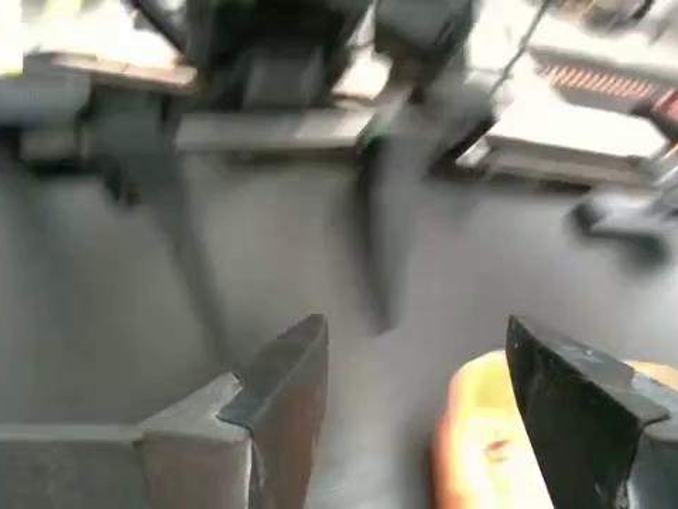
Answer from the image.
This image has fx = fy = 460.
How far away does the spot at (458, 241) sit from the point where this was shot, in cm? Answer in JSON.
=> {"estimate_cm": 38.1}
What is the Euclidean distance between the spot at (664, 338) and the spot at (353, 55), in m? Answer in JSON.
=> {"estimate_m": 0.349}
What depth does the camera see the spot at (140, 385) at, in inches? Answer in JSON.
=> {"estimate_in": 10.1}
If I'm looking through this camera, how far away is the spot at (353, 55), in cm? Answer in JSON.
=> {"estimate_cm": 17.1}
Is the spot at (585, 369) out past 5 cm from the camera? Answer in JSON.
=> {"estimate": true}
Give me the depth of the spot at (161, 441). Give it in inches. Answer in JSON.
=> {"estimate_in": 1.6}
